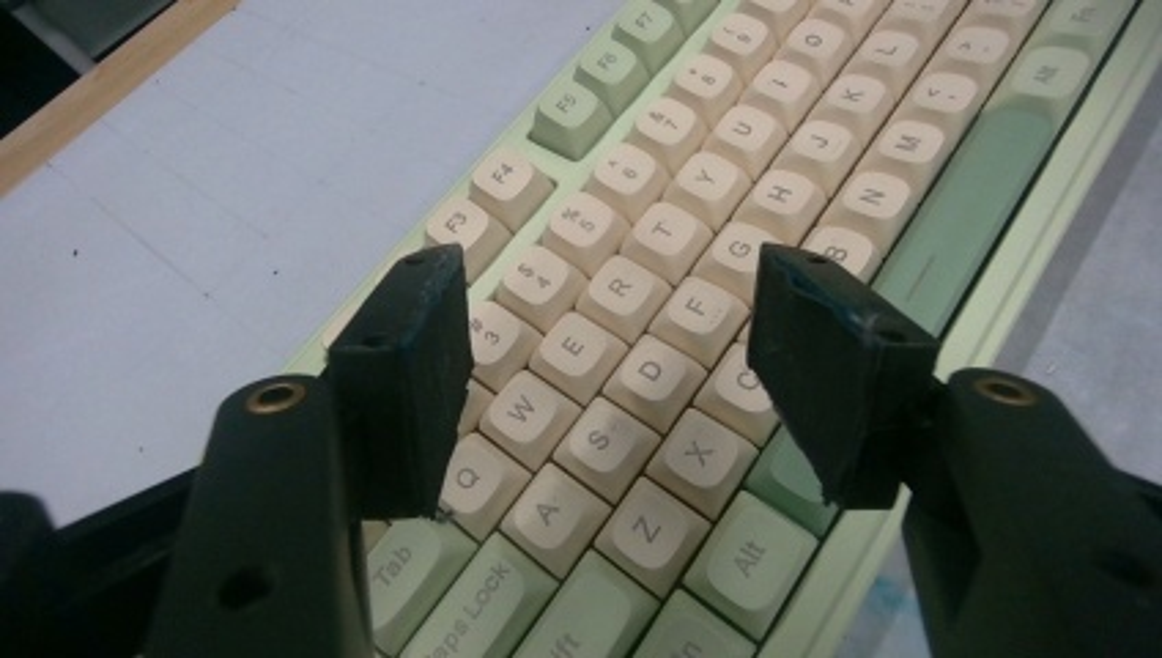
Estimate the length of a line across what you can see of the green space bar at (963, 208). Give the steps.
Real size ≈ 1.7 cm
Endpoints: (932, 190), (1000, 231)
Size in the image = √((1000 − 932)² + (231 − 190)²) = 79 px
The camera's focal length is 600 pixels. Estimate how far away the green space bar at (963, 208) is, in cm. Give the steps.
Depth = focal length × real size / size in the image = 600 × 1.7 / 79 = 12.9 cm
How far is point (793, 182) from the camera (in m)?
0.148
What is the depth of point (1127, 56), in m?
0.155
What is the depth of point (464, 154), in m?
0.224
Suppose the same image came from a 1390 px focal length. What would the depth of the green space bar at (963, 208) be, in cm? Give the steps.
Depth = focal length × real size / size in the image = 1390 × 1.7 / 79 = 29.9 cm
